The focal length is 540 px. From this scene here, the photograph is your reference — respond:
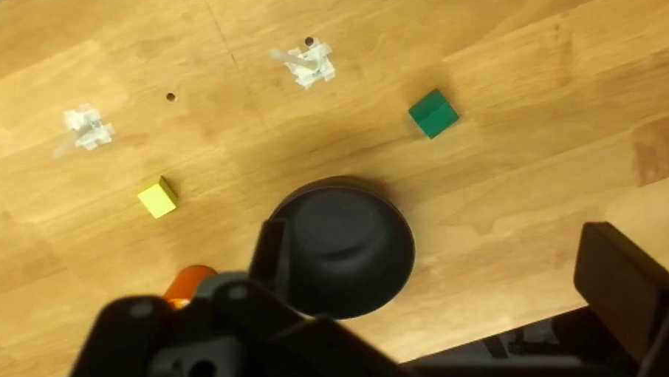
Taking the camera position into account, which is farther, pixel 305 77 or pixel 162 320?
pixel 305 77

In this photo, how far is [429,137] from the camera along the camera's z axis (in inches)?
22.07

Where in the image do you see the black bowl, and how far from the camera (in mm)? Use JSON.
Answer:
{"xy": [348, 252], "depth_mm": 656}

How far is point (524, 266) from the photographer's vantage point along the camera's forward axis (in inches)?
26.53

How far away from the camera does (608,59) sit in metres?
0.56

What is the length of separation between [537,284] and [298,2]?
448 mm

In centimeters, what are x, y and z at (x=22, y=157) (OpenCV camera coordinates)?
(-34.9, -3.5, 60.4)

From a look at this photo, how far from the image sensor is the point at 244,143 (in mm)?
600

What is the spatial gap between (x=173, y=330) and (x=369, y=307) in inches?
20.84

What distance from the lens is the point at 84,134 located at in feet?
1.95

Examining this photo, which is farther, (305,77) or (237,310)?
(305,77)

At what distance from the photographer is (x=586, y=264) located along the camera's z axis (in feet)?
0.52

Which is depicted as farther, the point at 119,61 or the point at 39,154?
the point at 39,154

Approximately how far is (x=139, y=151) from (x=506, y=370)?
570 millimetres

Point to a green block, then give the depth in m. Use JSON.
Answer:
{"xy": [434, 114], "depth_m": 0.552}

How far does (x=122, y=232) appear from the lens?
0.65 meters

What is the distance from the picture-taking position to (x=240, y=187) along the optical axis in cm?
62.4

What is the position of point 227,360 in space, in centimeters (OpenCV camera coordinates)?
(-2.3, 3.6, 11.6)

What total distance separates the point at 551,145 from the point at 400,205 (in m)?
0.18
